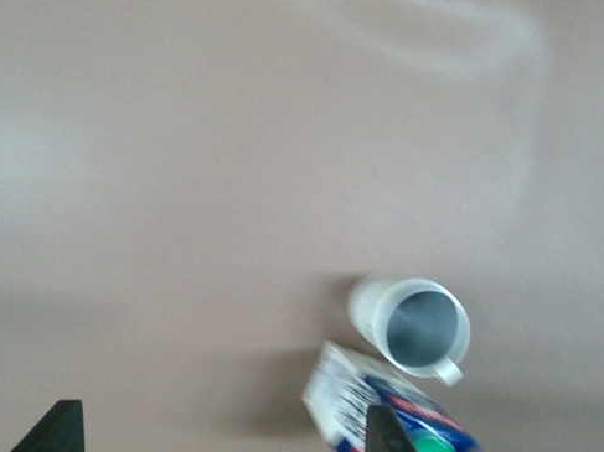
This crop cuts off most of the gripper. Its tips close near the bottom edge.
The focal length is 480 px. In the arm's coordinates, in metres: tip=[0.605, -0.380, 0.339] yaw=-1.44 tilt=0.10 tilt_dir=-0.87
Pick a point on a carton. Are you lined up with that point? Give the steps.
Carton: at (347, 400)
Going straight down, the gripper lands at: (218, 298)
Offset right in the image ≈ 0.106 m
Offset up in the image ≈ -0.075 m
Image right, in the arm's axes = (cos(yaw), sin(yaw)) = (cos(-1.44), sin(-1.44)) = (0.130, -0.991)
Image up, in the arm's axes = (-sin(yaw), cos(yaw)) = (0.991, 0.130)
Move = offset right * image right + offset up * image up = 0.106 * (0.130, -0.991) + (-0.075) * (0.991, 0.130) = (-0.061, -0.115) m
Target = tip + move = (0.605, -0.380) + (-0.061, -0.115) = (0.544, -0.495) m
Length of the move = sqrt((-0.061)^2 + (-0.115)^2) = 0.130 m
Lined up (within 0.02 m)? 0.130 >= 0.02, so no
